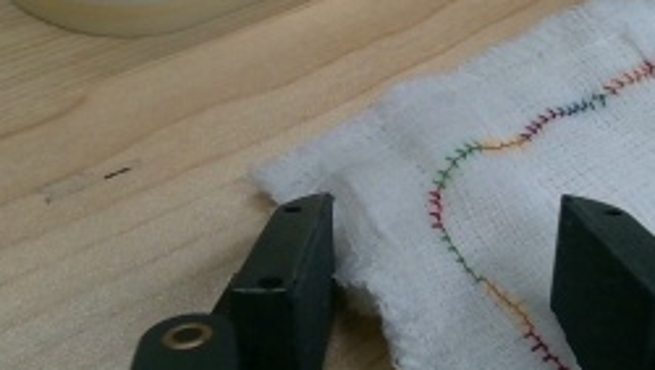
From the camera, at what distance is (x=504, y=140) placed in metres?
0.12

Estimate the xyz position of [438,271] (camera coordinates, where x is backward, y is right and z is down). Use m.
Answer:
(-0.094, 0.019, 0.015)

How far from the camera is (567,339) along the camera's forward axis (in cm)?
8.4

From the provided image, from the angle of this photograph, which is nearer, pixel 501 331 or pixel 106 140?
pixel 501 331

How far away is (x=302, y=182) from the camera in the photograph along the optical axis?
4.73 inches

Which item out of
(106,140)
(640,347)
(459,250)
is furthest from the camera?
(106,140)

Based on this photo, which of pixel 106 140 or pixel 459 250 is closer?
pixel 459 250

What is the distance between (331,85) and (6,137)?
0.07m

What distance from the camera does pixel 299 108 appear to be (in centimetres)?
13.6

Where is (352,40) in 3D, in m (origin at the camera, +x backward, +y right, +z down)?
(-0.150, 0.007, -0.037)

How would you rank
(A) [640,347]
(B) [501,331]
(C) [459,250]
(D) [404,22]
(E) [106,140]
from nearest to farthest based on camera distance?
(A) [640,347], (B) [501,331], (C) [459,250], (E) [106,140], (D) [404,22]

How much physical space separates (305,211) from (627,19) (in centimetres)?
10.6

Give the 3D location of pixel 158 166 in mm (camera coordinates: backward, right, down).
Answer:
(-125, -35, -4)

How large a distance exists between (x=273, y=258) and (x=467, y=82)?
0.253 feet

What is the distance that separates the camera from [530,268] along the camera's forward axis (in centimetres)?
9.4

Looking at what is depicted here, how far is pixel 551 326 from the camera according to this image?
0.09 metres

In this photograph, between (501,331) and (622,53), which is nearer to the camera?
(501,331)

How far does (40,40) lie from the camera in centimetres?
14.1

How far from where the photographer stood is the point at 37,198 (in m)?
0.12

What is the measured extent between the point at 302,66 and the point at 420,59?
0.101ft

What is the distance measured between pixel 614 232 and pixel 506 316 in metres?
0.02

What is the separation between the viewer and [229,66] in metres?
0.14

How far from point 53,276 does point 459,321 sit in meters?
0.07
